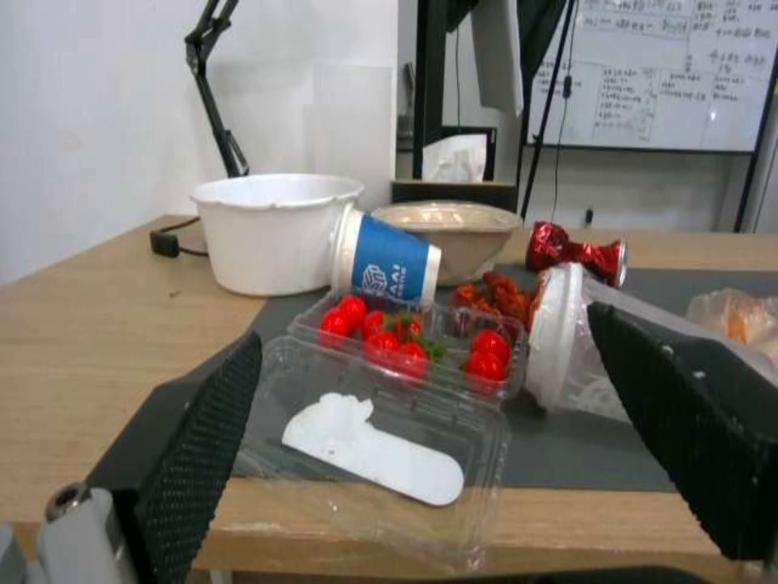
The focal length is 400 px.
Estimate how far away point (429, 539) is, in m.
0.211
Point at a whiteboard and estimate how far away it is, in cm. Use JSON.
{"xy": [671, 74], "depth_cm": 240.1}
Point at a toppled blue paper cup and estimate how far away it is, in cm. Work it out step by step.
Pixel: (379, 258)
Edges: (334, 247), (439, 264)
Span in pixels = √((439 − 334)² + (264 − 247)²) = 106 px
True span ≈ 11.7 cm
Distance from the camera = focal length × true span / span in pixels = 400 × 11.7 / 106 = 44.2 cm
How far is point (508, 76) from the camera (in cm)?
125.1
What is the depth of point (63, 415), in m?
0.285
